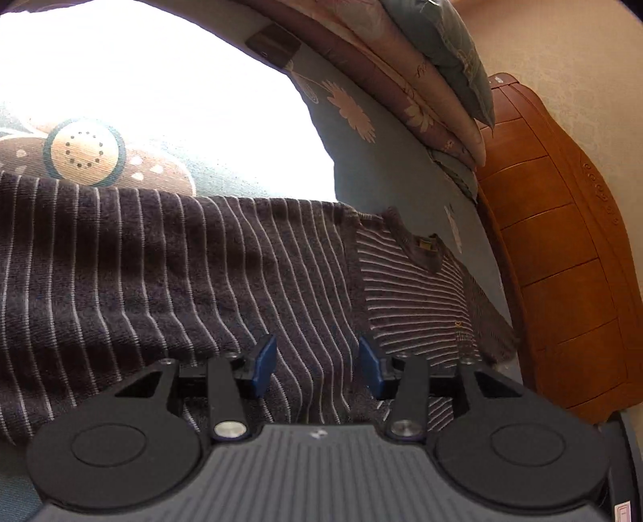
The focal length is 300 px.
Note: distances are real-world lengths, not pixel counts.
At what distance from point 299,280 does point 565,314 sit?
114.9 cm

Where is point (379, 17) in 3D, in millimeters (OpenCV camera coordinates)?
(133, -554, 470)

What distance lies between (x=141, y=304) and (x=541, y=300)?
4.098ft

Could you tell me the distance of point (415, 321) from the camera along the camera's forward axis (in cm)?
37.6

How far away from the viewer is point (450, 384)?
0.293 ft

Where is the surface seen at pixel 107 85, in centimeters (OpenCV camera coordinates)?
(-17.1, -15.0, 16.1)

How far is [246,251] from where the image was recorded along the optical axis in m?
0.21

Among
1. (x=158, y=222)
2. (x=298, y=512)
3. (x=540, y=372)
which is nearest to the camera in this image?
(x=298, y=512)

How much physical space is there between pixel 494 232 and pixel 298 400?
1.21m

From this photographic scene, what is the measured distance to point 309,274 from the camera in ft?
0.82

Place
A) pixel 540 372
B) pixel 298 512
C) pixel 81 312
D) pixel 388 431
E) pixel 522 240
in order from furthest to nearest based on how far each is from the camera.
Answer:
pixel 522 240, pixel 540 372, pixel 81 312, pixel 388 431, pixel 298 512

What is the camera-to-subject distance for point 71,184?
127 millimetres

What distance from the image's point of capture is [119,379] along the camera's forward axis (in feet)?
0.38

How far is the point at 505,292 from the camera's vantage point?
1.03 metres

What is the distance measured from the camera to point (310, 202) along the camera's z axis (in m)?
0.28

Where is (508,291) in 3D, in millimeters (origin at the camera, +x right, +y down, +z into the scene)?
(757, 82, 1020)

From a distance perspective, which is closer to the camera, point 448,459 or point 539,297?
point 448,459

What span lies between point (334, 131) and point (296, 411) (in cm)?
37.6

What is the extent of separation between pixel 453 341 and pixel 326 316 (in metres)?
0.31

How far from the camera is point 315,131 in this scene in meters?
0.36

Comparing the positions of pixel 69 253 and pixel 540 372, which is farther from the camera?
pixel 540 372

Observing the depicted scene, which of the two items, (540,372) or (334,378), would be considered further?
(540,372)

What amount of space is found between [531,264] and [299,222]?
3.710 ft
